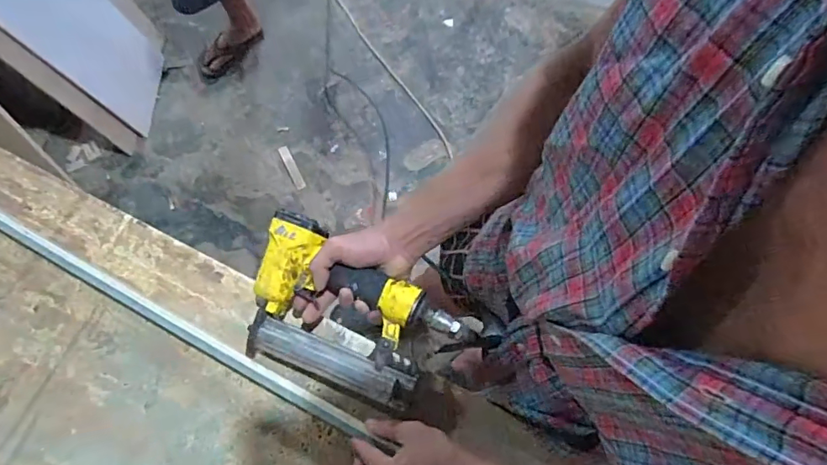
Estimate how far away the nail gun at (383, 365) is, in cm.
56.1
